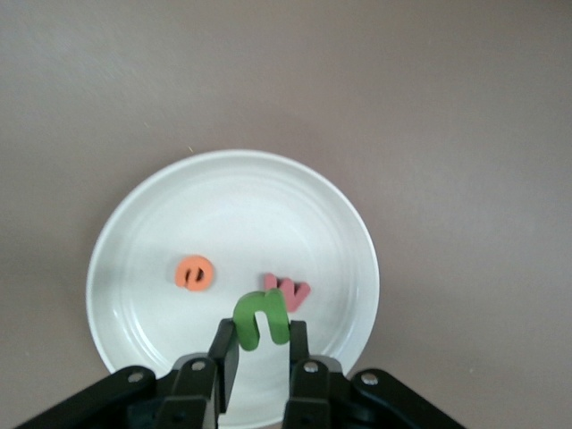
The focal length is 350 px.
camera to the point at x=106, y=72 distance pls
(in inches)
about 9.0 in

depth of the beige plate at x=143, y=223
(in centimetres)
about 23.1 cm

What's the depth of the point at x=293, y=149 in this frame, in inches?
about 10.2 in

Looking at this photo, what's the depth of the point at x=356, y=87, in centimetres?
about 26.2 cm

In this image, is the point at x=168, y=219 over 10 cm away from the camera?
yes

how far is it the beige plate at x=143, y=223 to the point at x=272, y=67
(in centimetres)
about 14.2 cm

